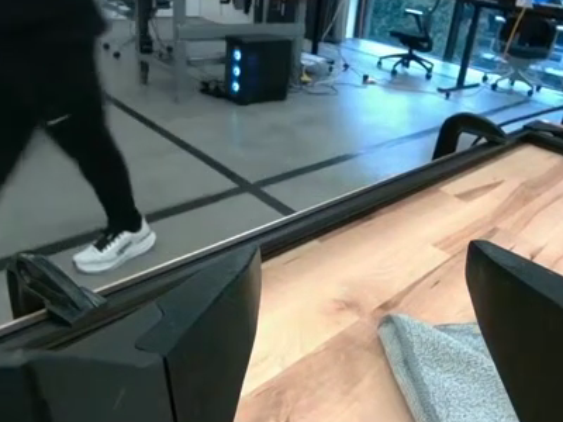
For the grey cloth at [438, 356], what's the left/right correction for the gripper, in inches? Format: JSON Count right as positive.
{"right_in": 2.4}
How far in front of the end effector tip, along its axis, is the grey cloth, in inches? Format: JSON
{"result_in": 5.1}
